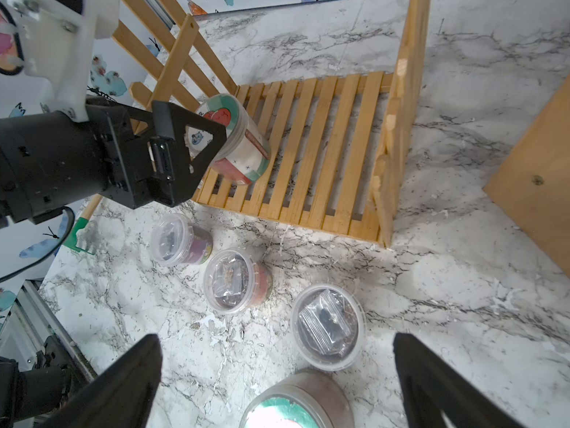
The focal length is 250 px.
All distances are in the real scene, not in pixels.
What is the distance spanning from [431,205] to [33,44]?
1.140ft

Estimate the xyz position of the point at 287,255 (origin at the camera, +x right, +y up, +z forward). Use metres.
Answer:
(0.003, -0.051, 0.328)

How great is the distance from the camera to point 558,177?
0.583 ft

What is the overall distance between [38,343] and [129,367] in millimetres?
620

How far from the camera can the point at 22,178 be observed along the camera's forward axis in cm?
11.7

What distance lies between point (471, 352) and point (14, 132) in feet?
1.198

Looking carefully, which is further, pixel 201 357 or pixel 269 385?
pixel 201 357

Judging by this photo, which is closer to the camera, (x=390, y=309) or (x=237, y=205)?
(x=390, y=309)

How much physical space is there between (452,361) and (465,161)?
0.630ft

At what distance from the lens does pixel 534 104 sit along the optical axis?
0.272 meters

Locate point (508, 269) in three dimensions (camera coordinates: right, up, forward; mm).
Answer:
(209, -49, 242)

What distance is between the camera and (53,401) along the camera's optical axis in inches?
14.49

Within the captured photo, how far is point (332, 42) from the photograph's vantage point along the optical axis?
0.401 m

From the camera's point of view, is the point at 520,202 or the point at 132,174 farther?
the point at 520,202

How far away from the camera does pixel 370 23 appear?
0.383 meters

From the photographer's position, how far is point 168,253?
1.083 feet

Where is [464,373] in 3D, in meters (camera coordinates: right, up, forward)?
(0.162, -0.135, 0.233)

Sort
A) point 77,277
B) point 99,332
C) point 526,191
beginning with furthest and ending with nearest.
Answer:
point 77,277
point 99,332
point 526,191

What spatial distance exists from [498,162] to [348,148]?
15.6 centimetres

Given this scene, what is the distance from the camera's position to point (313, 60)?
0.406 meters

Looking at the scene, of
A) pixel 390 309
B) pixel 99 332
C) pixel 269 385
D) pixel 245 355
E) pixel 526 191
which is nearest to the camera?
pixel 526 191

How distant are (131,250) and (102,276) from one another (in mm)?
79

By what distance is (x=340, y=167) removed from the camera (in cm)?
33.0
